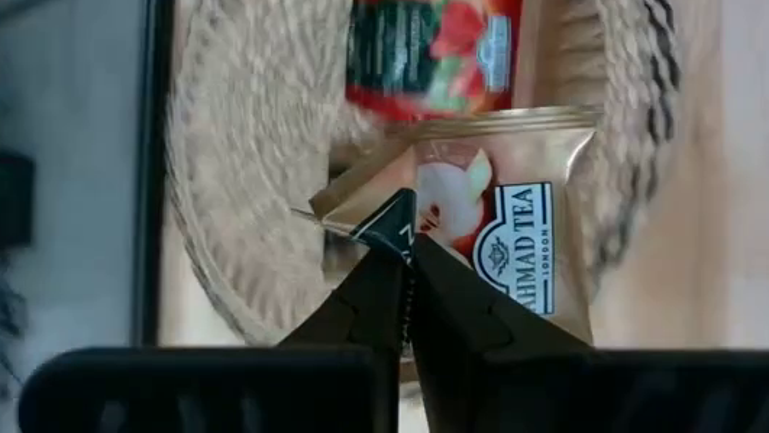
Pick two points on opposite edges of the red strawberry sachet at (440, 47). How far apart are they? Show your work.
True span ≈ 7.6 cm
Opposite edges: (349, 39), (514, 54)
Span in the image = √((514 - 349)² + (54 - 39)²) = 166 px
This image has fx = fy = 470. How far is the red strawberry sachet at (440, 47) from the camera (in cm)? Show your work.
Depth = focal length × true span / span in the image = 470 × 7.6 / 166 = 21.5 cm
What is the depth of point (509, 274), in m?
0.107
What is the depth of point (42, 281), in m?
2.188
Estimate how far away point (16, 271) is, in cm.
232.8
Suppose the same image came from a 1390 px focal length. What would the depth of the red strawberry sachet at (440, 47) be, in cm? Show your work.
Depth = focal length × true span / span in the image = 1390 × 7.6 / 166 = 63.6 cm
